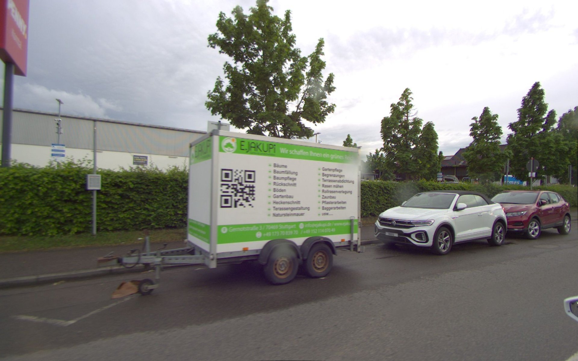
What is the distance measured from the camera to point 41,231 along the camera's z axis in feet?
23.1

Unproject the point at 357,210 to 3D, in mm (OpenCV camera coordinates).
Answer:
(1318, 523, 5891)

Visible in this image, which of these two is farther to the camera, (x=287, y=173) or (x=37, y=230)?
(x=37, y=230)

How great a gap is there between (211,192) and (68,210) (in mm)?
5220

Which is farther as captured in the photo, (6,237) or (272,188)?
(6,237)

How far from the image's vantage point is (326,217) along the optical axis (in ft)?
18.0

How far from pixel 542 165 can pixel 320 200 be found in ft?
75.3

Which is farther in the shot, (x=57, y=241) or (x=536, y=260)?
(x=57, y=241)

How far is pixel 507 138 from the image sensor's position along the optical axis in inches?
815

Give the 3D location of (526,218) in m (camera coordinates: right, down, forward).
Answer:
(7.60, 1.12, 9.57)

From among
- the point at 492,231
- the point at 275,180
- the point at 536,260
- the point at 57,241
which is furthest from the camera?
the point at 492,231

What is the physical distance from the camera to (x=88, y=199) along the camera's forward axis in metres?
7.49

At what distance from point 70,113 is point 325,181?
1613 inches

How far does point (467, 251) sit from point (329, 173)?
4.58m

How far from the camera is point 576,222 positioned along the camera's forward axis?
13.8 metres

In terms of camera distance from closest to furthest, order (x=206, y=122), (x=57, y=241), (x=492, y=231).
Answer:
(x=57, y=241) → (x=492, y=231) → (x=206, y=122)

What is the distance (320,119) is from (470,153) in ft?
37.3

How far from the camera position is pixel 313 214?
5.33 metres

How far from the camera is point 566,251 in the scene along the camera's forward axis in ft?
24.4

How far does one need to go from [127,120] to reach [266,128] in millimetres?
34714

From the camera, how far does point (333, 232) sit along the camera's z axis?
5.58m

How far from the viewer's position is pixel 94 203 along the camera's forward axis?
7469mm

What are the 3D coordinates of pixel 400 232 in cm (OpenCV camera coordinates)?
(270, 119, 729)
